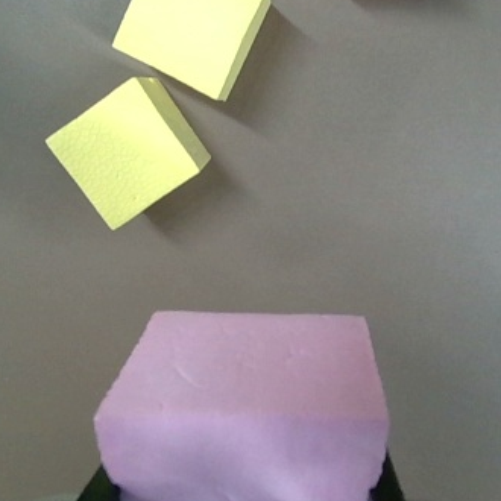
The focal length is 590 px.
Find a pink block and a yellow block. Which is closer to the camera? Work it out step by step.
Pink block: pixel (242, 424), depth ≈ 12.1 cm
Yellow block: pixel (198, 9), depth ≈ 29.7 cm
Compare the depths: 12.1 < 29.7
Answer: pink block
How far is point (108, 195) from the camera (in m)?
0.318
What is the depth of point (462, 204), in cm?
38.6
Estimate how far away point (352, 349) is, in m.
0.155
